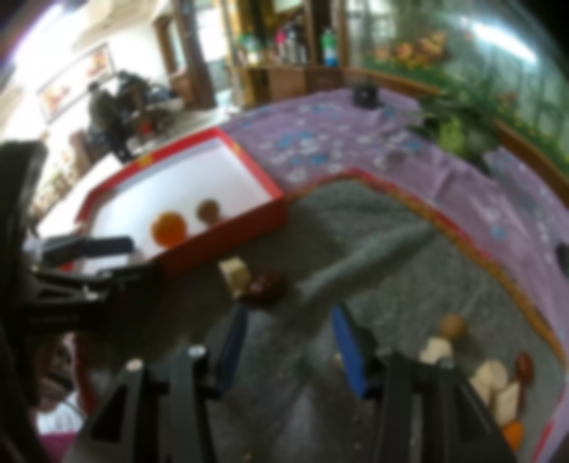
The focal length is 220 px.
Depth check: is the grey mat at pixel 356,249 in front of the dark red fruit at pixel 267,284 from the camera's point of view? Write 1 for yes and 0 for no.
0
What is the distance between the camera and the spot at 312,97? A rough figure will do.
43 cm
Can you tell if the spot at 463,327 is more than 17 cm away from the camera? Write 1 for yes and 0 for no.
0
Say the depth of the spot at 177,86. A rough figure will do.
286 cm
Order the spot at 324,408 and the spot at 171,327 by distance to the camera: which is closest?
the spot at 324,408
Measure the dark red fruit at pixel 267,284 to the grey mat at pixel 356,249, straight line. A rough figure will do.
8 cm
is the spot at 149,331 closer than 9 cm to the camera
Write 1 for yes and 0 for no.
0
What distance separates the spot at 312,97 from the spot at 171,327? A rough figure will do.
54 cm
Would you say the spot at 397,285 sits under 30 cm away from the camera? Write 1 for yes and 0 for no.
1
